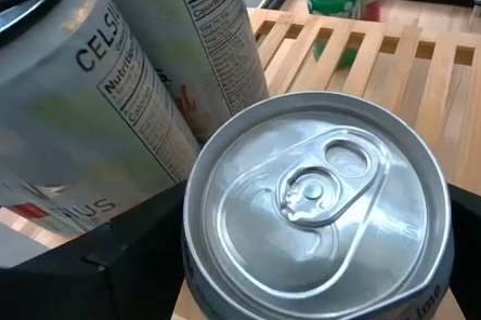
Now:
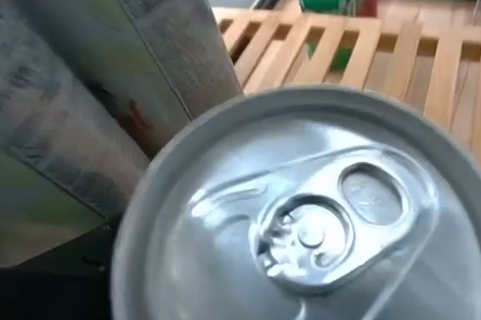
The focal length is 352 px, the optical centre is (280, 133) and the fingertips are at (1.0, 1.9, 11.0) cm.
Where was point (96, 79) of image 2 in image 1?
[160, 66]
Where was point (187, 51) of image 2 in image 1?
[230, 46]
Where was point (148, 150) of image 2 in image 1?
[192, 126]
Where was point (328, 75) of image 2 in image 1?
[336, 71]
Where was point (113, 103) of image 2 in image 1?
[170, 86]
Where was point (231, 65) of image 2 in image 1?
[260, 59]
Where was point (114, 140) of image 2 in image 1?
[172, 114]
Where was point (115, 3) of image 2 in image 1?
[184, 7]
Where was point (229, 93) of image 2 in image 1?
[257, 82]
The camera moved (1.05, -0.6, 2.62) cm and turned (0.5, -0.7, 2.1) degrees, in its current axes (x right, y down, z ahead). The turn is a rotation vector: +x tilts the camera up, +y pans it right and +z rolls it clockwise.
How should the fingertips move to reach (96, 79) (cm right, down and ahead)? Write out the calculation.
In image 1: (160, 66)
Lens distortion: small
Corrected for the turn = (160, 66) rotated by (-0.5, 0.7, -2.1) degrees = (163, 74)
Parallax in x = 163 − 96 = 67 px
Pixels from centre = 163 − 280 = -117 px
Depth = (focal length × move right − pixels from centre × move ahead) ÷ parallax = (352 × 1.05 − (-117) × 2.62) ÷ 67 = (369.6 − (-306.54)) ÷ 67 = 676.14 ÷ 67 = 10.1 cm
Right of the camera = (x − centre x) × depth ÷ focal length = (96 − 280) × 10.1 ÷ 352 = -5.3 cm
Down from the camera = (y − centre y) × depth ÷ focal length = (79 − 133) × 10.1 ÷ 352 = -1.5 cm
Offset = (right, down, depth) − fingertips = (-5.3, -1.5, 10.1) − (1.0, 1.9, 11.0) = (-6.3, -3.4, -0.9) cm
Between the fingers? no
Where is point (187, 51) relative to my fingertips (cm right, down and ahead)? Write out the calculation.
In image 1: (230, 46)
Lens distortion: small
Corrected for the turn = (230, 46) rotated by (-0.5, 0.7, -2.1) degrees = (231, 51)
Parallax in x = 231 − 187 = 44 px
Pixels from centre = 231 − 280 = -49 px
Depth = (focal length × move right − pixels from centre × move ahead) ÷ parallax = (352 × 1.05 − (-49) × 2.62) ÷ 44 = (369.6 − (-128.38)) ÷ 44 = 497.98 ÷ 44 = 11.3 cm
Right of the camera = (x − centre x) × depth ÷ focal length = (187 − 280) × 11.3 ÷ 352 = -3.0 cm
Down from the camera = (y − centre y) × depth ÷ focal length = (51 − 133) × 11.3 ÷ 352 = -2.6 cm
Offset = (right, down, depth) − fingertips = (-3.0, -2.6, 11.3) − (1.0, 1.9, 11.0) = (-4.0, -4.5, 0.3) cm
Between the fingers? no
